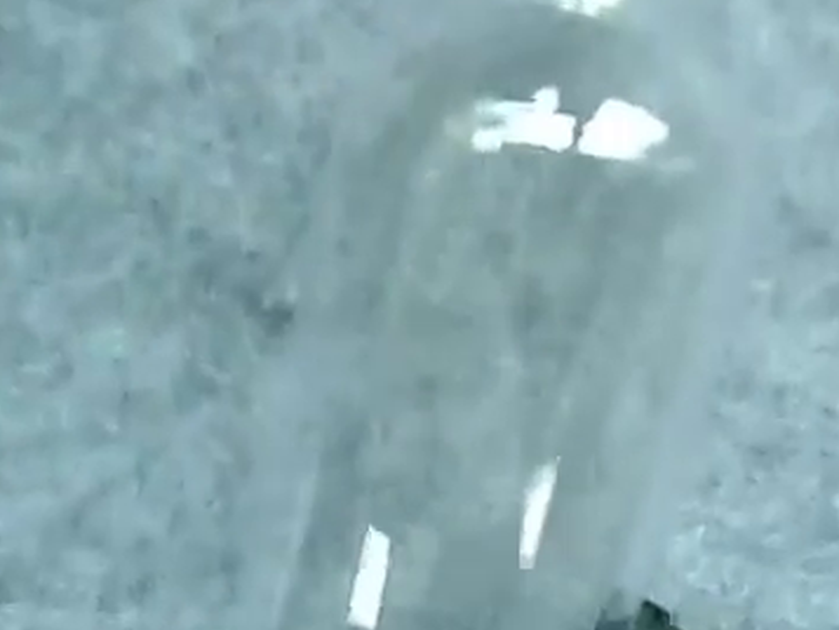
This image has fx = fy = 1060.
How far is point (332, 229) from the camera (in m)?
0.119
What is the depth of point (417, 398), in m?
0.125
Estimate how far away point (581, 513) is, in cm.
12.8
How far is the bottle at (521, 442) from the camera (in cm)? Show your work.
Actual size: about 4.6 cm
Edges: (308, 392), (679, 480)
Size in the image = sqrt((679 - 308)^2 + (480 - 392)^2) = 381 px
Distance from the camera = focal length * actual size / size in the image = 1060 * 4.6 / 381 = 12.8 cm
